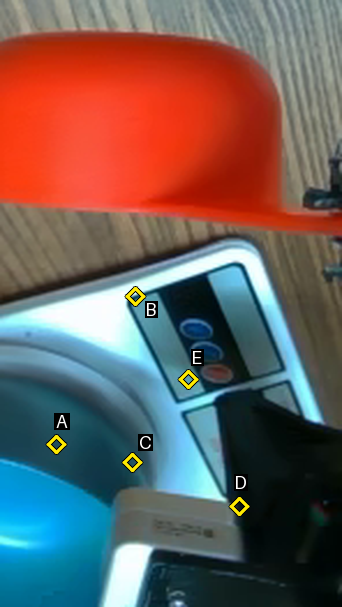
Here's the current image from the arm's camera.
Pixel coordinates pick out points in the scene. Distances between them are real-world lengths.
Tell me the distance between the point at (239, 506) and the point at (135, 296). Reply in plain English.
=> 101 millimeters or so.
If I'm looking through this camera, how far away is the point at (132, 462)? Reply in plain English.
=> That's 349 millimeters.
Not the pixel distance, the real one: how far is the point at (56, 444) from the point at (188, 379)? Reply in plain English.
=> Straight line: 83 millimeters.
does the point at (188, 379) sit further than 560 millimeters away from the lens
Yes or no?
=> No
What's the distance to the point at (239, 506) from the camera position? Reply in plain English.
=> 295 millimeters from the camera.
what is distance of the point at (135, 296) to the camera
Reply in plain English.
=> The point at (135, 296) sits about 344 millimeters away.
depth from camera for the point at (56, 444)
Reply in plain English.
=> Roughly 313 millimeters from the viewpoint.
